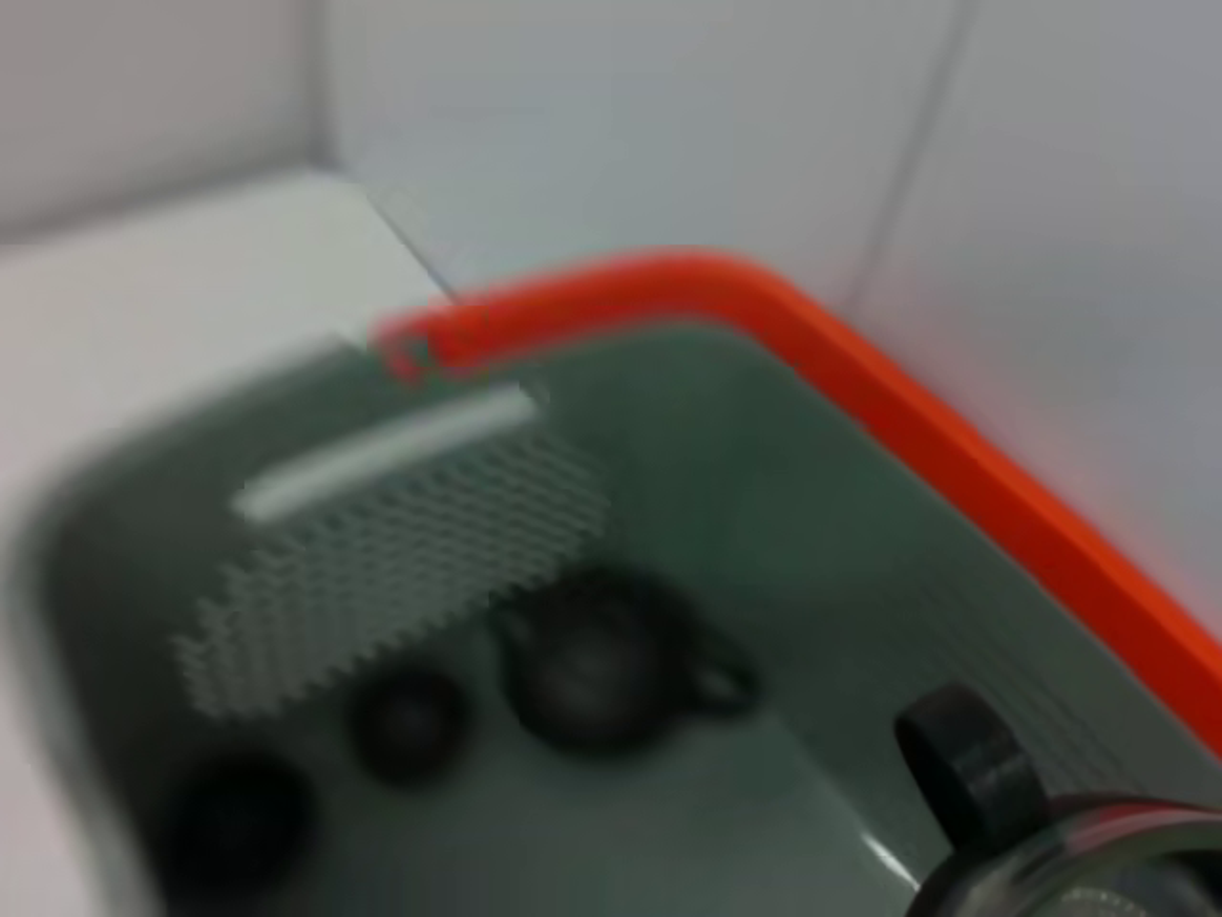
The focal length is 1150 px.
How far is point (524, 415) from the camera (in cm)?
40.7
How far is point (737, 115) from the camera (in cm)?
41.3
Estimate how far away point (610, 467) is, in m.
0.456
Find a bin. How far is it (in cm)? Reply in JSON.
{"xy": [384, 554], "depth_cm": 41.4}
